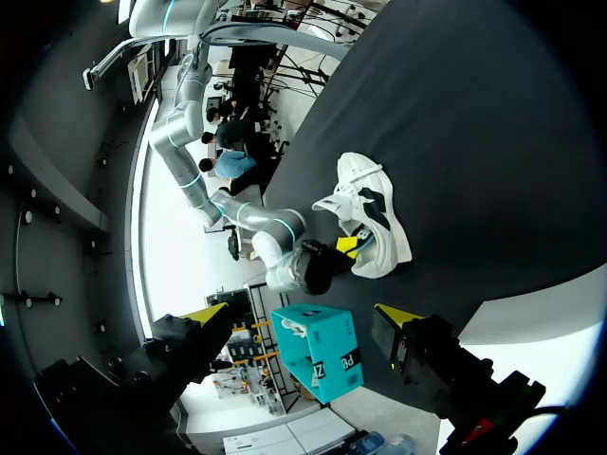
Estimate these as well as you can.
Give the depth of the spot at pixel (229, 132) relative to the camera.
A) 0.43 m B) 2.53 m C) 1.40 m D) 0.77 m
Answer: B
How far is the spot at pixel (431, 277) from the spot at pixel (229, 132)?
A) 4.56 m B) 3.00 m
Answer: B
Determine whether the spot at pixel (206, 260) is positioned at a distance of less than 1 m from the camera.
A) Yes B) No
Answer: B
